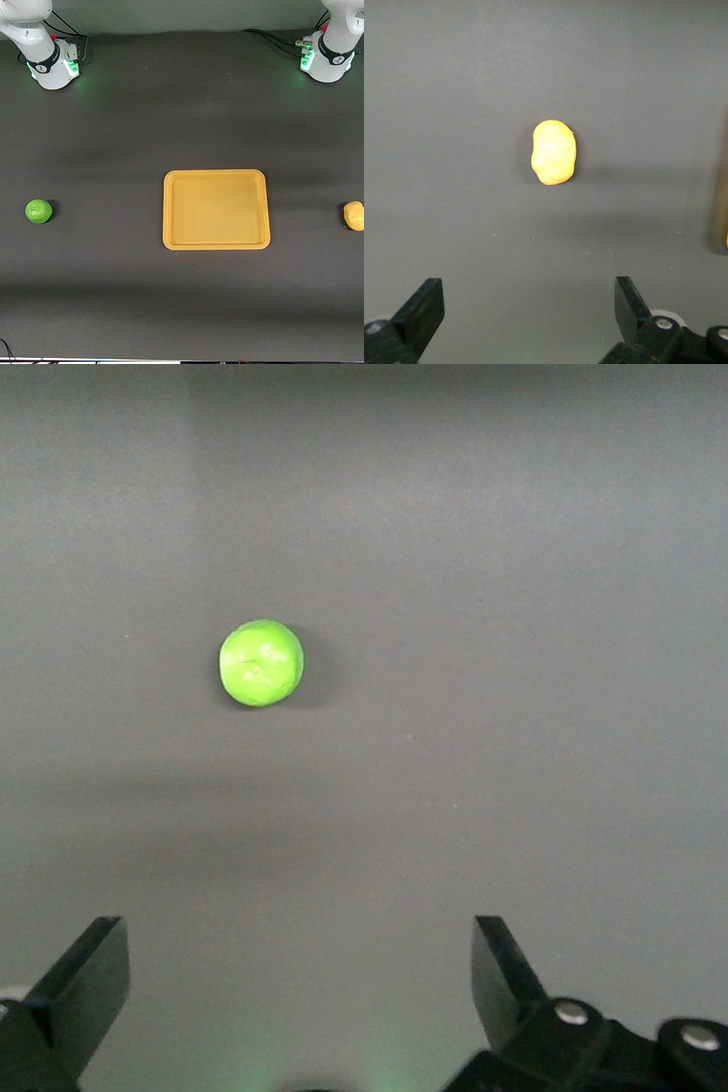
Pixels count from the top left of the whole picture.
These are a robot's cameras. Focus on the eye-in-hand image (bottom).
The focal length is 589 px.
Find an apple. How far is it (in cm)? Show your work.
Pixel: (260, 661)
Edge pixels: (261, 619), (261, 707)
Apparent size = 707 - 619 = 88 px
Actual size ≈ 7.7 cm
Distance = focal length * actual size / apparent size = 589 * 7.7 / 88 = 51.5 cm
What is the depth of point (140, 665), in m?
0.571
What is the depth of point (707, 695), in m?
0.569
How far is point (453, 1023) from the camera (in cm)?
65.1
